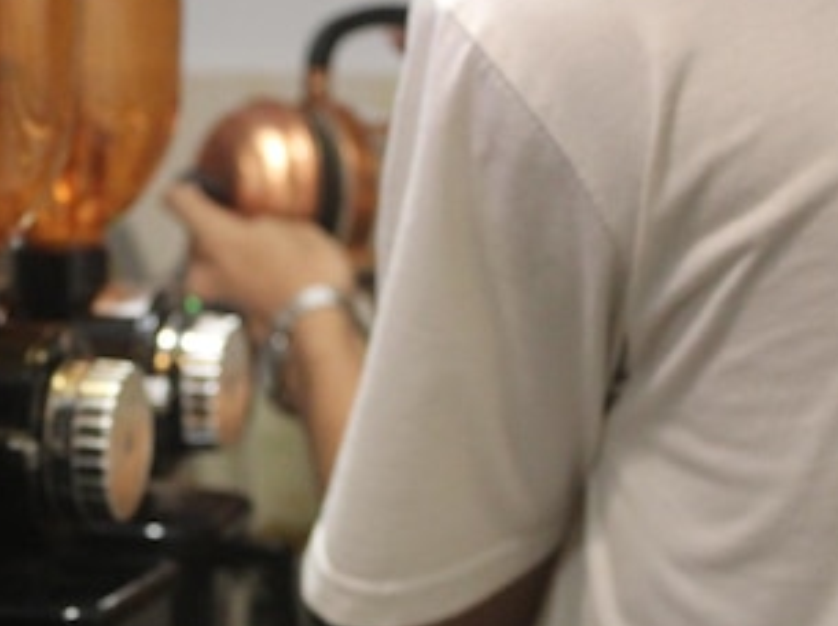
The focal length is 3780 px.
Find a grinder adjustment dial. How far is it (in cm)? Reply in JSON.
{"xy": [100, 437], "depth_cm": 179.9}
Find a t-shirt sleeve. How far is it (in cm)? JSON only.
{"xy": [468, 352], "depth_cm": 175.1}
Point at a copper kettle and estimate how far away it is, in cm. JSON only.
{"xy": [303, 144], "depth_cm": 229.5}
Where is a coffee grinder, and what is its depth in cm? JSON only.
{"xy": [163, 344], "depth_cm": 200.9}
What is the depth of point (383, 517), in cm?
179.6
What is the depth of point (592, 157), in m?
1.684
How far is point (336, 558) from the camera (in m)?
1.830
